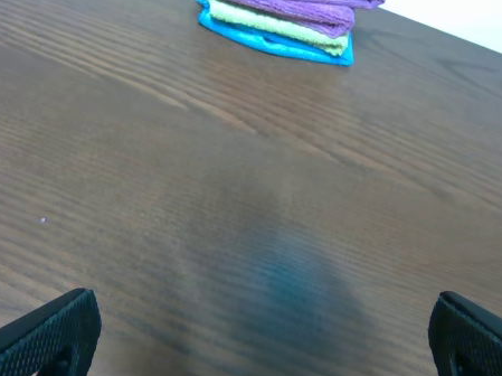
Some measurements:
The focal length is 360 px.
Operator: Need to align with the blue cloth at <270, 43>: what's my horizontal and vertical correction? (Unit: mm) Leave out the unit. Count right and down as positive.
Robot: (+9, -33)
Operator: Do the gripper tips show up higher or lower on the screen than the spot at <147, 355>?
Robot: Higher.
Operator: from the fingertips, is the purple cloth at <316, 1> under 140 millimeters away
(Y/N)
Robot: N.
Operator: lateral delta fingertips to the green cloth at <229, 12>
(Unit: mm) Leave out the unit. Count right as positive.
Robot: -31
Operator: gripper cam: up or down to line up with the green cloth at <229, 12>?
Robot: up
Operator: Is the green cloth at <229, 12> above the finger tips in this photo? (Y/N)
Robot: Y.
